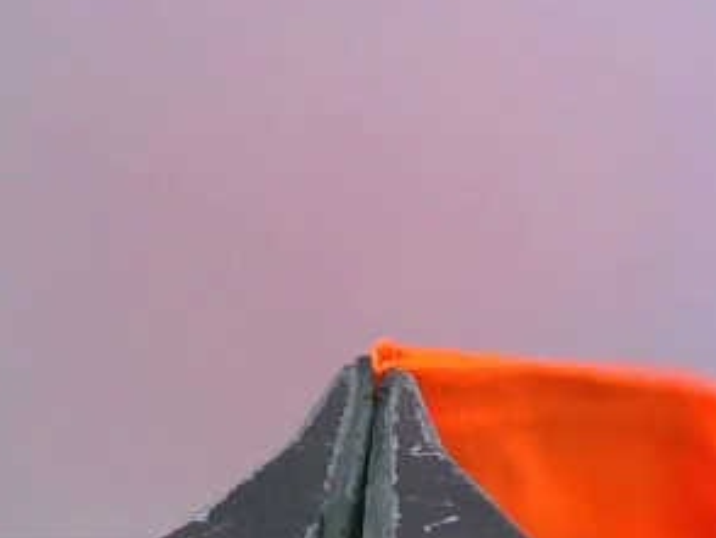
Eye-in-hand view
**Question:** What's the z-distance of the spot at pixel (670, 57) from the camera in cm?
**Answer:** 66.2 centimetres.

**Question:** The spot at pixel (442, 261) vs the spot at pixel (386, 8): is the first one farther from the camera?
**Answer:** Yes.

**Question:** With the spot at pixel (120, 57) as zero, what's the depth of the spot at pixel (415, 312) in cm?
**Answer:** 18.9 centimetres.

